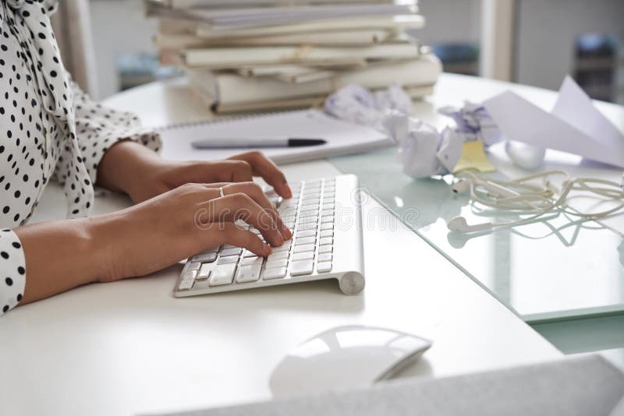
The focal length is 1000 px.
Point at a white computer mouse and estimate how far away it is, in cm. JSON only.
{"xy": [345, 359], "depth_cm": 65.4}
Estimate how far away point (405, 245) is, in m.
0.814
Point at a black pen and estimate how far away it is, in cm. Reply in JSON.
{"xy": [255, 142], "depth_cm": 107.9}
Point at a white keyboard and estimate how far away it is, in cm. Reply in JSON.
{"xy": [298, 255], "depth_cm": 77.3}
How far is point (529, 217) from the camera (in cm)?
85.8
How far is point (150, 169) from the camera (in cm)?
95.0
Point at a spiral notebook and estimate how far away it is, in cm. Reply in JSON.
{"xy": [270, 128], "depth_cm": 115.9}
